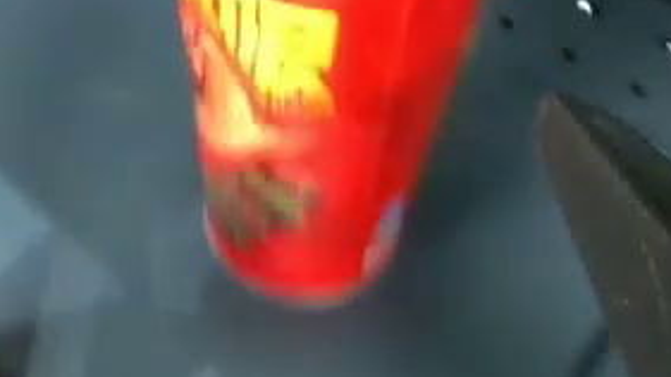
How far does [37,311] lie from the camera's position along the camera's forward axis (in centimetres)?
25.2

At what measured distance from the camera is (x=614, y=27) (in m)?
0.32

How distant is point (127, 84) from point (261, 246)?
0.328 feet

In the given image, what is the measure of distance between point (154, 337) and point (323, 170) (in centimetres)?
9.0

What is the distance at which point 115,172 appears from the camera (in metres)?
0.28

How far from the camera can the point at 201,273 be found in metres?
0.27

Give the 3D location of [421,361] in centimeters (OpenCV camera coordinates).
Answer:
(2.6, 5.7, 27.2)

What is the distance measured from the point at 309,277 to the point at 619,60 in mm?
155

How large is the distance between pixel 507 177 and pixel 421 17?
0.14 metres

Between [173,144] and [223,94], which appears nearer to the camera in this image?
[223,94]

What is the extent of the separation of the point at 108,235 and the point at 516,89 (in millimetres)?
166

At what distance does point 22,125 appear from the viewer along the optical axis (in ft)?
0.95

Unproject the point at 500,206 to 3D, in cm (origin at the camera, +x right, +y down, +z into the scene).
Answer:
(5.7, 0.6, 29.8)

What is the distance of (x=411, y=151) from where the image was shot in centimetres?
22.1

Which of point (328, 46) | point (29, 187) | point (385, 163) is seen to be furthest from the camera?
point (29, 187)

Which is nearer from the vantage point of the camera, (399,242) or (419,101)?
(419,101)

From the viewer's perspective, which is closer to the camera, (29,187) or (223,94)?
(223,94)

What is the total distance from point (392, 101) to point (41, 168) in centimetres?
15.1

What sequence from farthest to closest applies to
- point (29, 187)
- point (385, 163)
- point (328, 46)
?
point (29, 187) > point (385, 163) > point (328, 46)

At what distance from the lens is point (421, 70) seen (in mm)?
190

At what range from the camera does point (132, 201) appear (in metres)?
0.28

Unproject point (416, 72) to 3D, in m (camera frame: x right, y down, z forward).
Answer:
(0.018, -0.028, 0.190)

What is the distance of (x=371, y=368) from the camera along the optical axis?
0.884 ft
